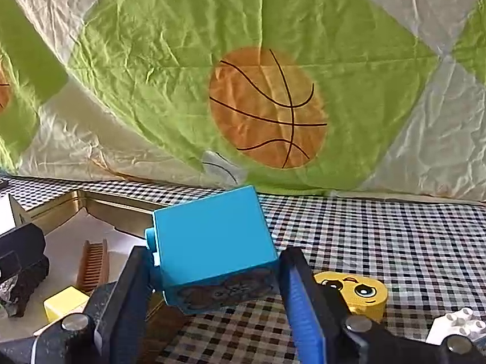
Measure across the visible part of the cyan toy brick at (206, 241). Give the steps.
True size ≈ 4.0 cm
Edges: (195, 199), (224, 307)
Size in the image = √((224 - 195)² + (307 - 199)²) = 112 px
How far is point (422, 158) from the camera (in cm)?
41.5
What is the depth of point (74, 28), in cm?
48.0
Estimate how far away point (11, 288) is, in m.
0.232
